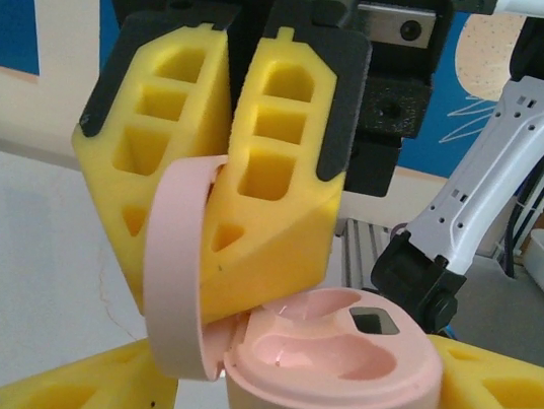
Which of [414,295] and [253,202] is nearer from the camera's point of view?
[253,202]

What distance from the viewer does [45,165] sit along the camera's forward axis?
2.321ft

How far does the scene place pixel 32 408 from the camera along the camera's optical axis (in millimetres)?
69

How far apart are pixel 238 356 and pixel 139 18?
81 millimetres

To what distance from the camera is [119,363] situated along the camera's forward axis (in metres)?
0.079

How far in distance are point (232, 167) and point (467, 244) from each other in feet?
1.192

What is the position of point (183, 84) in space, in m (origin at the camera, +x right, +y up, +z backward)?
(-0.019, 0.026, -0.088)

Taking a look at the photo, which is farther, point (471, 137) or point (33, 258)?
point (471, 137)

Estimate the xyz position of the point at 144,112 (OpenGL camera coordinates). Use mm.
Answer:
(-29, 21, -91)

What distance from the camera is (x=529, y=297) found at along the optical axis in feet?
2.106

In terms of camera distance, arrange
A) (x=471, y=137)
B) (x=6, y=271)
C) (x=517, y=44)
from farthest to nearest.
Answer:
(x=471, y=137) → (x=6, y=271) → (x=517, y=44)

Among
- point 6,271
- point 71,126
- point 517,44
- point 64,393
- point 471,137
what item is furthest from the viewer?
point 71,126

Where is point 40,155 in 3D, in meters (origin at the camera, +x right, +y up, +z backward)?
(-0.459, 0.096, -0.800)

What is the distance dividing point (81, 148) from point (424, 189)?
0.710 meters

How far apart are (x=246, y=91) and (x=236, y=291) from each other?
42mm

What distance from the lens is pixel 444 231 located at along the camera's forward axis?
0.382 meters

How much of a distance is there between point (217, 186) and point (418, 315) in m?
0.365

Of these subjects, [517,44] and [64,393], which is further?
[517,44]

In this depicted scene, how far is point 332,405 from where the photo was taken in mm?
62

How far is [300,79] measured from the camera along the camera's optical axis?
9.0 centimetres

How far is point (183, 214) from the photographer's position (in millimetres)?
62

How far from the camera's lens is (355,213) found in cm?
76.1

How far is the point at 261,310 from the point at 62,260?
0.503 metres
